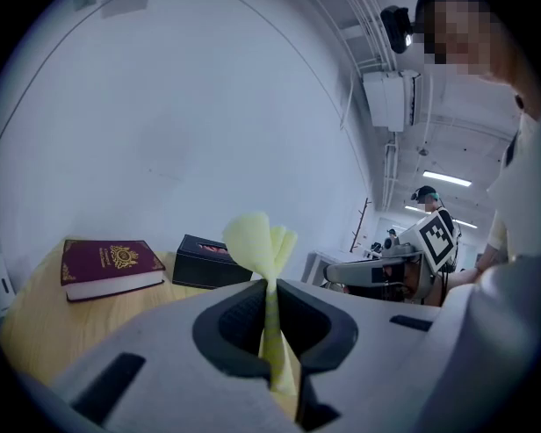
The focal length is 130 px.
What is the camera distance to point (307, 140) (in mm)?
831

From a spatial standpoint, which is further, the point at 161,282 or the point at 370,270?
the point at 161,282

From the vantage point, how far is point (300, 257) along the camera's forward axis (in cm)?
112.5

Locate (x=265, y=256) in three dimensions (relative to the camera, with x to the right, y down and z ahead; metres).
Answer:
(-0.004, 0.033, 0.108)

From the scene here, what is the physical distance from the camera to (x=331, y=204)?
1287 mm

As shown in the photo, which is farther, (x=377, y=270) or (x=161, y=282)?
(x=161, y=282)

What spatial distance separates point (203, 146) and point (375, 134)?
2.89 meters

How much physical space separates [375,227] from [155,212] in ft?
19.42

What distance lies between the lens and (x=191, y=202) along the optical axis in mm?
468

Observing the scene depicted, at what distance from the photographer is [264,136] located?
61.3 cm

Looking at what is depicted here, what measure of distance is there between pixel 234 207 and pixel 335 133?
1173mm

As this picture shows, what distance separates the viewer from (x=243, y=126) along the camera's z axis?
1.736ft

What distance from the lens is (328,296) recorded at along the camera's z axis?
0.232ft

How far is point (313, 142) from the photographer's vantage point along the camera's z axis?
87.8cm

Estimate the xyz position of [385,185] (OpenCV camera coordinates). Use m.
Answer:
(2.940, -0.783, 2.745)

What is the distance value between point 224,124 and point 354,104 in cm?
191.9

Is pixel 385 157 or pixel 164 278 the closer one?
pixel 164 278

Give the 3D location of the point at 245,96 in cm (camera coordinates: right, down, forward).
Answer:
(-11.6, -56.5, 48.7)

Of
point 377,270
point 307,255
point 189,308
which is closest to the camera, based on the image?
point 189,308

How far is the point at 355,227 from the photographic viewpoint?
7.366 feet

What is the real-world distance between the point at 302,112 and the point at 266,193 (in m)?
0.62

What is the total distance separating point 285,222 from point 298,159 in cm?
42.3

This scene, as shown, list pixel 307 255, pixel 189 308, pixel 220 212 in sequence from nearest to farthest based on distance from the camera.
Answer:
pixel 189 308 → pixel 220 212 → pixel 307 255
